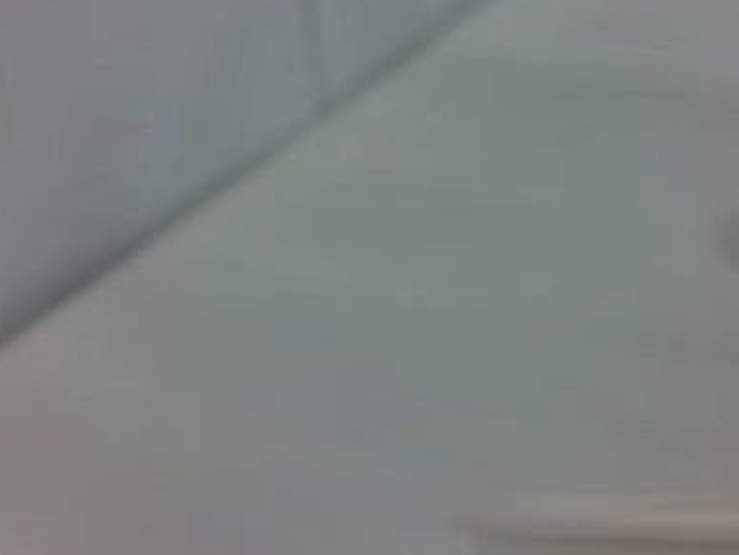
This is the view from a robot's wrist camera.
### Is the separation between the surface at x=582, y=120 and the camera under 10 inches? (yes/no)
no

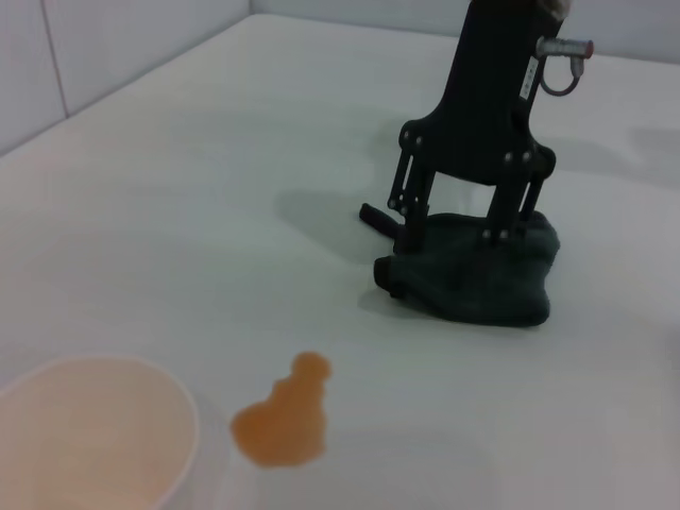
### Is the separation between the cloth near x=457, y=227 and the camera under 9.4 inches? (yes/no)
no

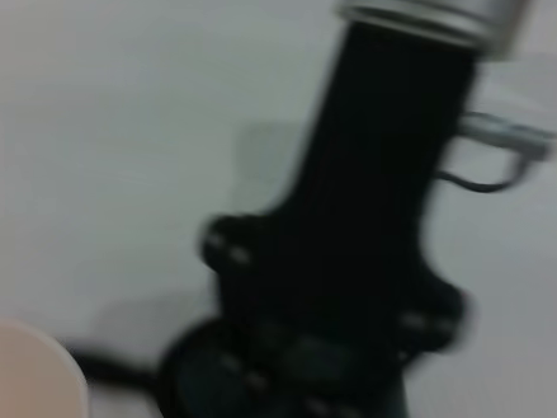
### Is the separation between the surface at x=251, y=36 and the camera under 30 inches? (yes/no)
yes

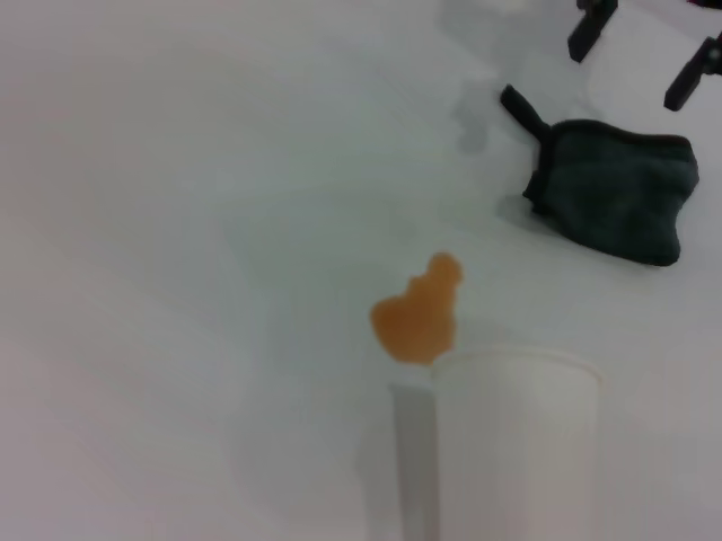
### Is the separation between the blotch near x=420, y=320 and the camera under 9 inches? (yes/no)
no

